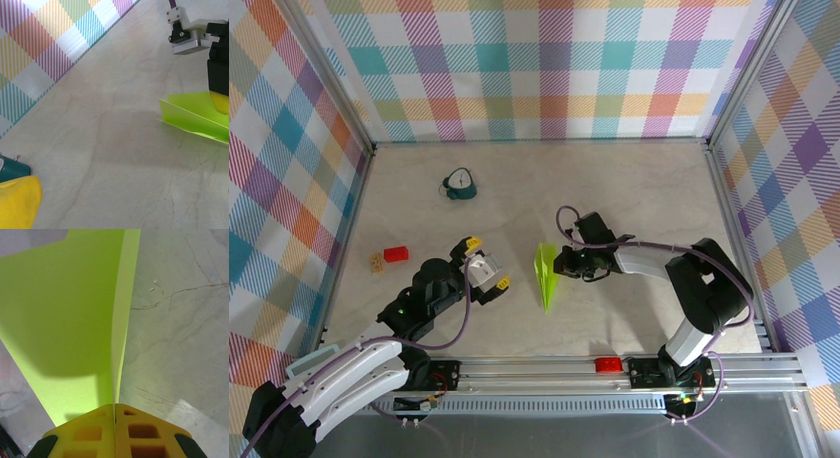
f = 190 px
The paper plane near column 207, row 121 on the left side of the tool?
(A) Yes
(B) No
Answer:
B
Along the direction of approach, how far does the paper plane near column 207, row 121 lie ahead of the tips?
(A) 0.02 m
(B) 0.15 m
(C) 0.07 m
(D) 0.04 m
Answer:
B
